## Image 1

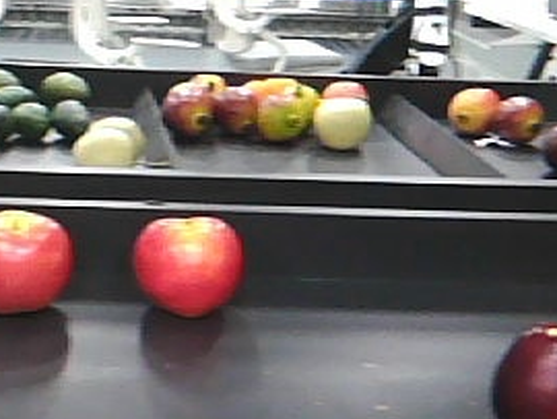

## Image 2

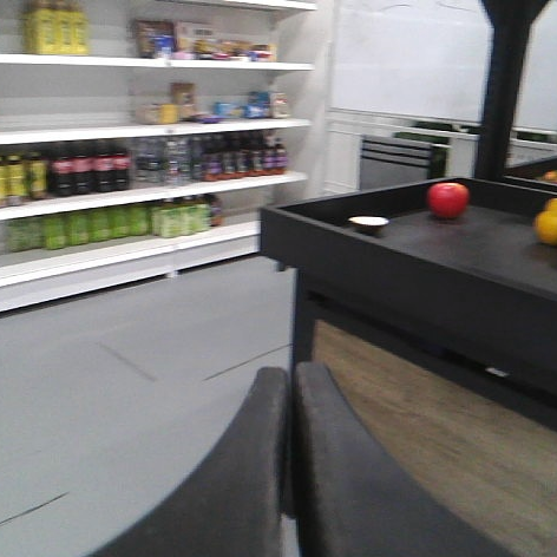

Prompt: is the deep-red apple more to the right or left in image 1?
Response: left

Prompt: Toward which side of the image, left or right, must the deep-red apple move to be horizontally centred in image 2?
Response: left

